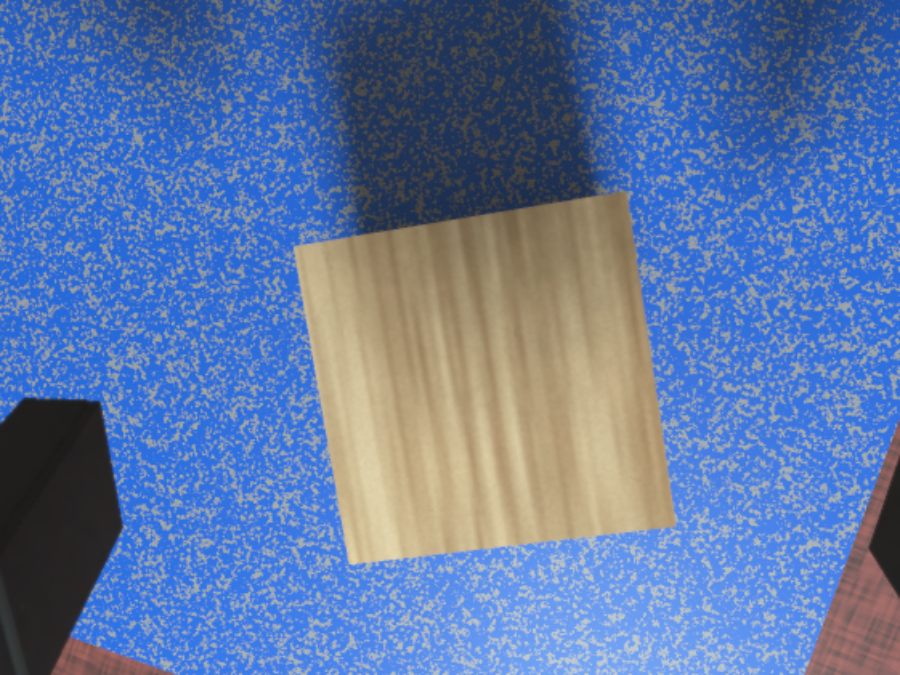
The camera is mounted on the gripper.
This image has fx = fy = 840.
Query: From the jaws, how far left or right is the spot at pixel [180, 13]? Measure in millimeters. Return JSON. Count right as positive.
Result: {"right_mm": -72}
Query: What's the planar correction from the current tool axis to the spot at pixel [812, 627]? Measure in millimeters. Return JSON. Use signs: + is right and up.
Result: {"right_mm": 79, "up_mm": -85}
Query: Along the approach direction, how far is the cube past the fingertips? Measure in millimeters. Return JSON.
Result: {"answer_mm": 30}
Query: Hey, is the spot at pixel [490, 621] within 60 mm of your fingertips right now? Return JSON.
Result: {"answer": false}
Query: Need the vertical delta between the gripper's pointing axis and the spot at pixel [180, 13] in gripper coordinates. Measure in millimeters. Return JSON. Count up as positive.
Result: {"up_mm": 44}
